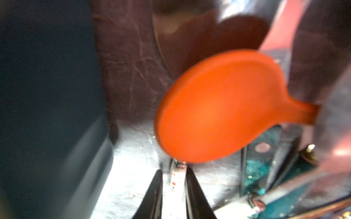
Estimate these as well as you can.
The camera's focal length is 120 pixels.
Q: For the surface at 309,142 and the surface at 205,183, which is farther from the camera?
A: It would be the surface at 205,183.
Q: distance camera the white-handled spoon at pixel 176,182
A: Somewhere near 0.085 metres.
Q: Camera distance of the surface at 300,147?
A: Depth: 0.069 metres.
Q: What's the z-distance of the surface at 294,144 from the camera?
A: About 0.068 metres from the camera.
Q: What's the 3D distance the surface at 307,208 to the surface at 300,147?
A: roughly 0.046 metres
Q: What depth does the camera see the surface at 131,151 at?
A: The surface at 131,151 sits about 0.090 metres away.
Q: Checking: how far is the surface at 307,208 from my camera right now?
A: 0.081 metres, roughly.
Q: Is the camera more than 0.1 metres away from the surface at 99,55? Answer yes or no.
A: no
